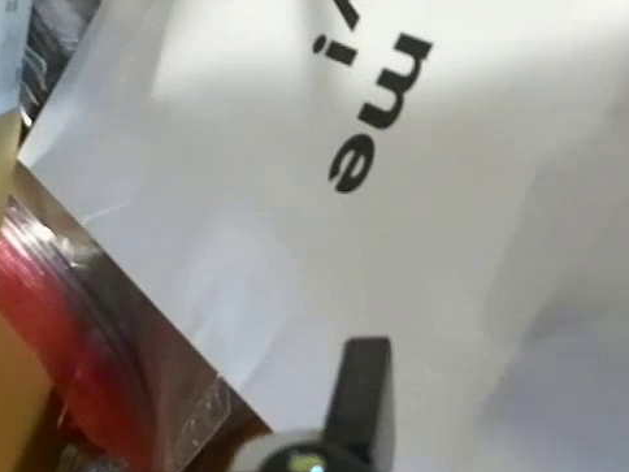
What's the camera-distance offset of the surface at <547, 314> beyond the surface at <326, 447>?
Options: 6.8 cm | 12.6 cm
6.8 cm

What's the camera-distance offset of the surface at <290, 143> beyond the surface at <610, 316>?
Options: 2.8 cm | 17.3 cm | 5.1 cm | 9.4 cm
9.4 cm

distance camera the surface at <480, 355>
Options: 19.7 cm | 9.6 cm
19.7 cm

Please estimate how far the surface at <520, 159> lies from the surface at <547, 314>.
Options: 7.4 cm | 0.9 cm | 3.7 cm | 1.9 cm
3.7 cm

